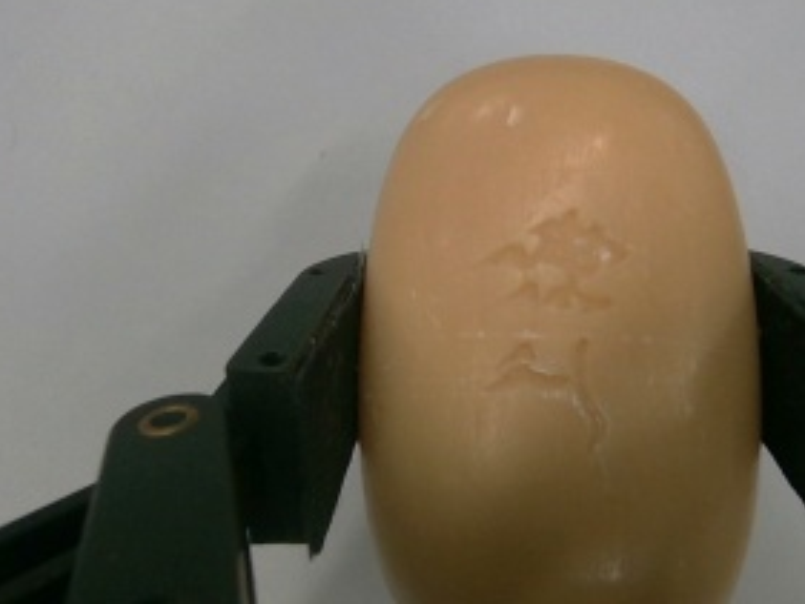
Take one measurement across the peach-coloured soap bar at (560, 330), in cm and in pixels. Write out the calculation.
Actual span ≈ 5.3 cm
Edge pixels: (365, 330), (754, 330)
Apparent span = 754 − 365 = 389 px
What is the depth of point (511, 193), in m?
0.080
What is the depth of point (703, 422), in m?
0.077
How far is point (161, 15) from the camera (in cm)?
16.9
